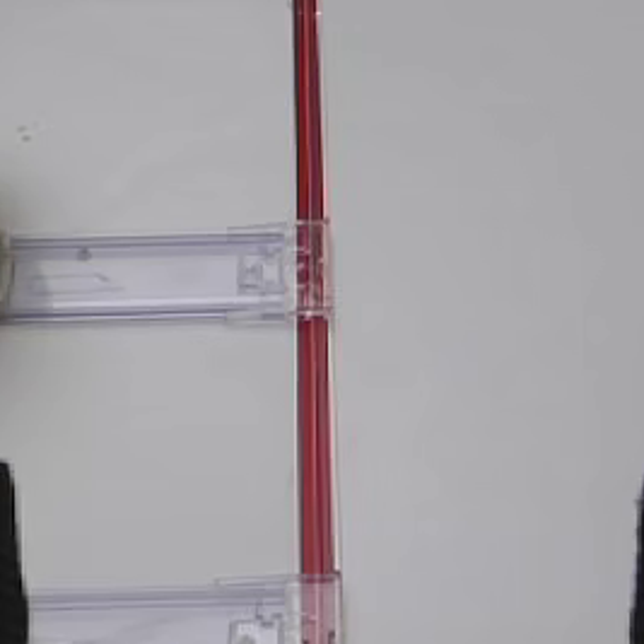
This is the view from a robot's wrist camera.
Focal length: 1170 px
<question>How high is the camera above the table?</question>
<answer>339 millimetres</answer>
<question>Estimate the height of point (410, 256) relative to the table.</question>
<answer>0 millimetres</answer>
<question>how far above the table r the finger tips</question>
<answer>223 millimetres</answer>
